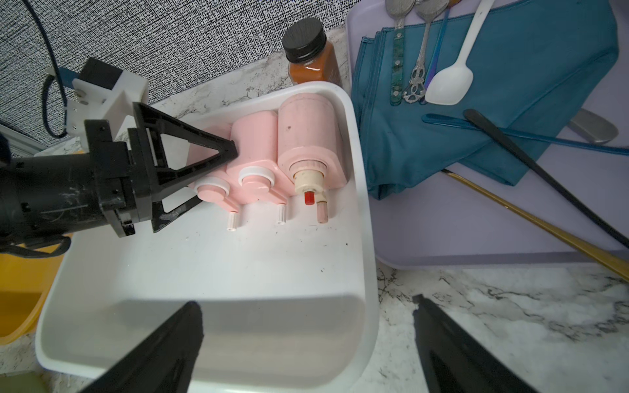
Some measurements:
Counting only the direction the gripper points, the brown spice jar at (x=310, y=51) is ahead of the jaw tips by 0.182 metres.
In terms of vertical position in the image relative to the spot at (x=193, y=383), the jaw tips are further up.
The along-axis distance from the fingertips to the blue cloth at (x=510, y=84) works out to 0.180 metres.
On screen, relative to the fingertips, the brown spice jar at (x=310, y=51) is higher.
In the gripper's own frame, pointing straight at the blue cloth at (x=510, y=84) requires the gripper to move up.
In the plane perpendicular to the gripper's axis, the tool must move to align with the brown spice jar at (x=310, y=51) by 0.001 metres right and 0.105 metres up.
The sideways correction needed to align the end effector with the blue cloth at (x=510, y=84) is 0.203 metres right.
